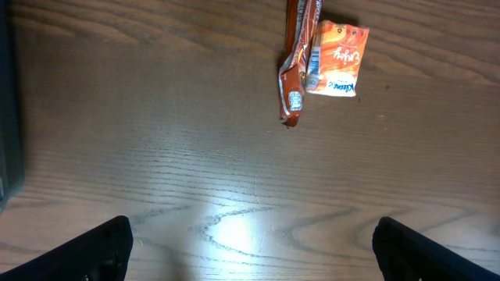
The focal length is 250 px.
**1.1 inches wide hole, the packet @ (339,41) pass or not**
No.

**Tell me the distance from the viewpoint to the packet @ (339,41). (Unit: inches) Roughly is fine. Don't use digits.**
Ten inches.

